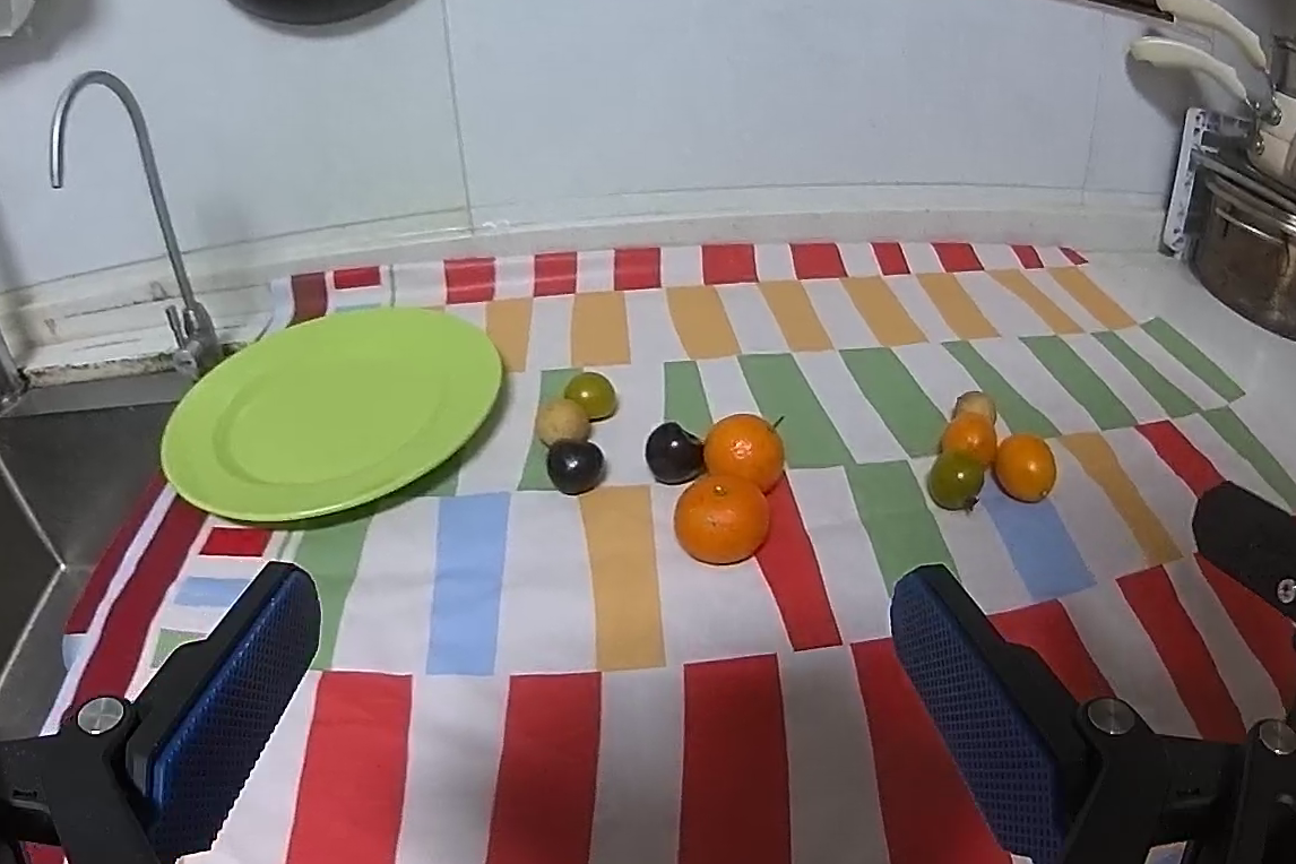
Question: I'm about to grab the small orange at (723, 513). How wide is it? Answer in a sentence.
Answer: The small orange at (723, 513) is approximately 42mm in width.

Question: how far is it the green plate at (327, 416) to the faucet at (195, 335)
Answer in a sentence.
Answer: Measured in 3D, the distance from the green plate at (327, 416) to the faucet at (195, 335) is 171mm.

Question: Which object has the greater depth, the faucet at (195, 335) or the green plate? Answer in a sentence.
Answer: Comparing how far the faucet at (195, 335) and the green plate are from the camera, the farther is the faucet.

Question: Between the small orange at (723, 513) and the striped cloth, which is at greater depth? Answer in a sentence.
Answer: Seen from the camera, of the small orange at (723, 513) and the striped cloth the further one is the small orange.

